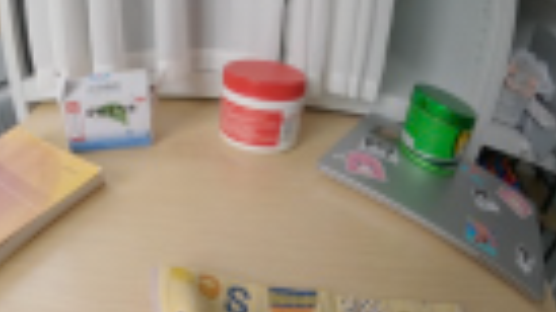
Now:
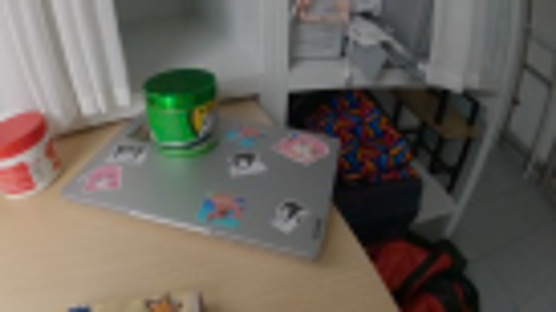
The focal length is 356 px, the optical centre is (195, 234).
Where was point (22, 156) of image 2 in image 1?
[278, 104]
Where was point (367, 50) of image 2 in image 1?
[545, 131]
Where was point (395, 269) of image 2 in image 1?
out of view
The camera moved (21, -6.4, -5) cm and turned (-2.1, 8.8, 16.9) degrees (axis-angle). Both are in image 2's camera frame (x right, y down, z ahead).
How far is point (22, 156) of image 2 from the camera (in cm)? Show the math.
In image 1: (278, 104)
Lens distortion: too large to triangulate
Depth by eye: about 40.4 cm
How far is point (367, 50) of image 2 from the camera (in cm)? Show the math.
In image 1: (545, 131)
Lens distortion: too large to triangulate
Depth by eye: about 51.2 cm
